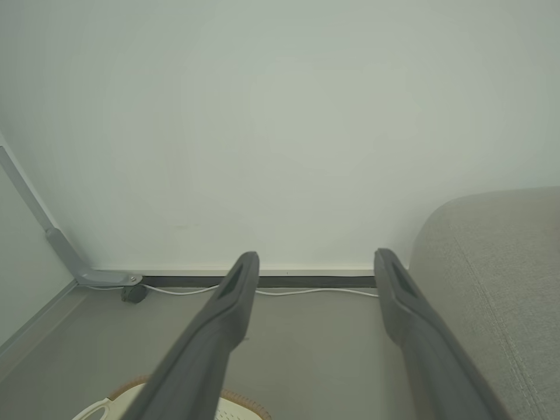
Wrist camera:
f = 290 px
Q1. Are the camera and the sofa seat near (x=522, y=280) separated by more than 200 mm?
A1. Yes.

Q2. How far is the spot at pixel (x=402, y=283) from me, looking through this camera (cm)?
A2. 9 cm.

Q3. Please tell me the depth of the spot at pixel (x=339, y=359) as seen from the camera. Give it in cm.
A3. 60 cm.

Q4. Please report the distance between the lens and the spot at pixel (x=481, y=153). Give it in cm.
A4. 54 cm.

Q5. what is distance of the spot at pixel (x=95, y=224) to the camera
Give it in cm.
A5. 87 cm.

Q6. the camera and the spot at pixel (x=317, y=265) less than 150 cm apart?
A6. Yes.

